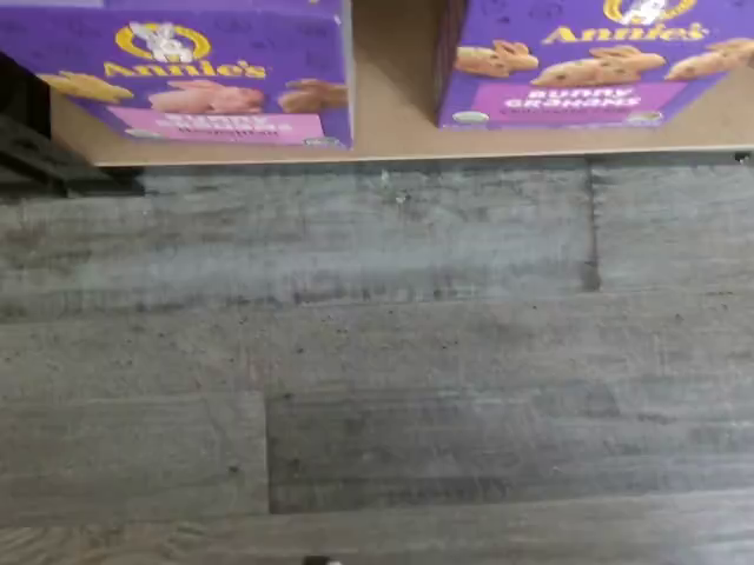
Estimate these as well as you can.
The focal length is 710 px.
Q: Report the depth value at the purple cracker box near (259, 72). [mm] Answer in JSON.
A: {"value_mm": 300}
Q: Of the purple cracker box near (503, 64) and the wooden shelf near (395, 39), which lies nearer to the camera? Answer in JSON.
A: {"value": "purple cracker box"}
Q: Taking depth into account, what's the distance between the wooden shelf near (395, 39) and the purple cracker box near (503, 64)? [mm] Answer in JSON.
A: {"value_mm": 133}
